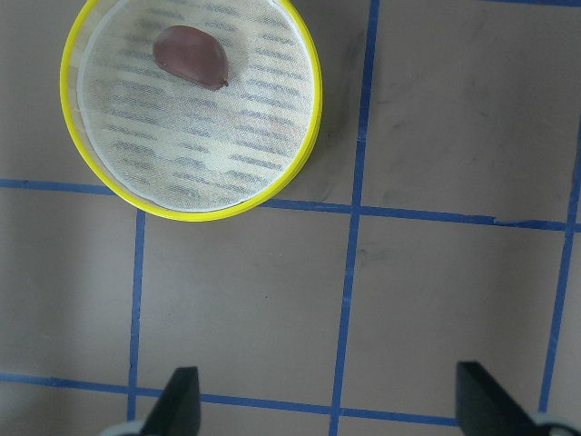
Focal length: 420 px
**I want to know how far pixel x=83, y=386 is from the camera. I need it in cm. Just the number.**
50.5

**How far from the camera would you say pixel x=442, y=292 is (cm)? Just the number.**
47.3

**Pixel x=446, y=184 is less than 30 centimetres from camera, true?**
No.

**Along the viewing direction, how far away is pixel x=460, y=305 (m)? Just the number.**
0.474

